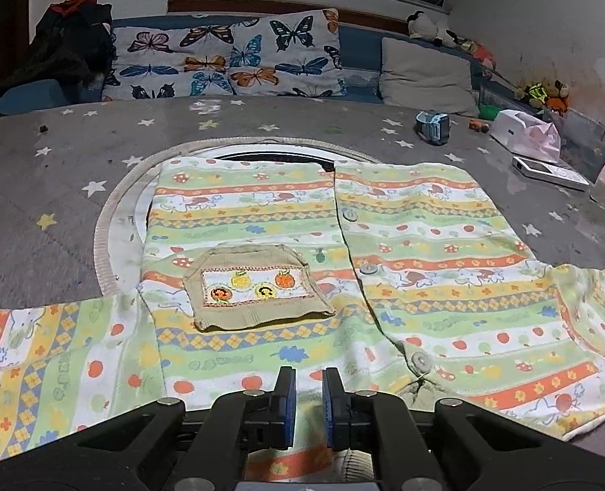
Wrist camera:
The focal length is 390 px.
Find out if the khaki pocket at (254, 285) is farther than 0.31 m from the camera nope
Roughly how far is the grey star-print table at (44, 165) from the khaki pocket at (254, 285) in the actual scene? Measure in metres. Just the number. 0.29
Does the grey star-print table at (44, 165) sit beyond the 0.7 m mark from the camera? nope
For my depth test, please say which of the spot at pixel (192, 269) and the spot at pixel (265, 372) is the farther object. spot at pixel (192, 269)
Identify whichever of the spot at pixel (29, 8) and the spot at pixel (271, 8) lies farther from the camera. spot at pixel (271, 8)
